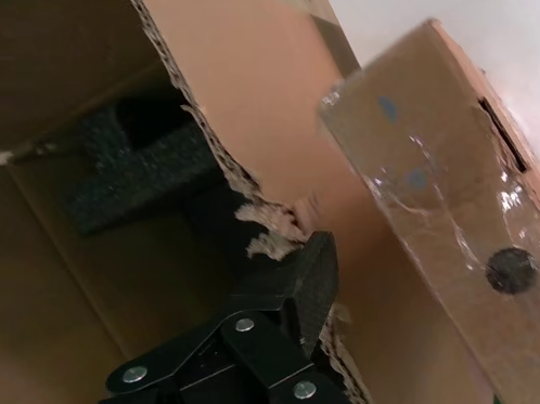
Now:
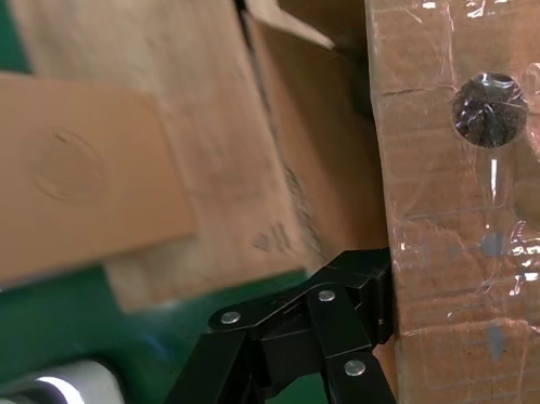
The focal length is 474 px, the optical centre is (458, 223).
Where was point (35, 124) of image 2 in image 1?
out of view
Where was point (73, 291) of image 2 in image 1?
out of view
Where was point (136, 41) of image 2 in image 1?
out of view
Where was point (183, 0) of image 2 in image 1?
out of view
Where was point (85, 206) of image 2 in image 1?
out of view
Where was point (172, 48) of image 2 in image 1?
out of view
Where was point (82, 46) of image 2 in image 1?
out of view
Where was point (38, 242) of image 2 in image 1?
out of view
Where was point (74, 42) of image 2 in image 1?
out of view
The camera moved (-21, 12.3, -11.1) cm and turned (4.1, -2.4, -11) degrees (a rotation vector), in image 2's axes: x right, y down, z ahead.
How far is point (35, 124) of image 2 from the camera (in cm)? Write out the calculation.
Same point in image 1: out of view, so can't triangulate
Depth: about 93.3 cm
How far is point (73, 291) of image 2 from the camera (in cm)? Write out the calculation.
Same point in image 1: out of view, so can't triangulate
Depth: about 158.1 cm
